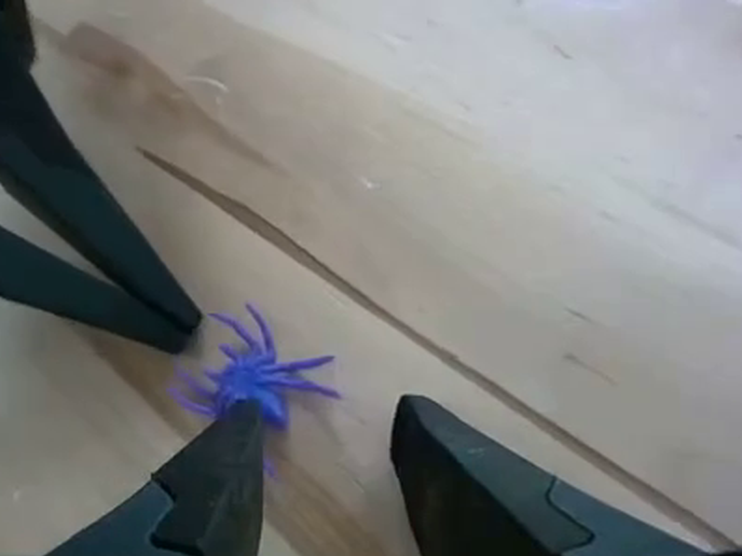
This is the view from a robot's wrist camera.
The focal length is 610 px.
Operator: From the tips of the fingers, how far is it to the purple spider located at (x=252, y=375) (cm)? Digits only.
Robot: 2.7
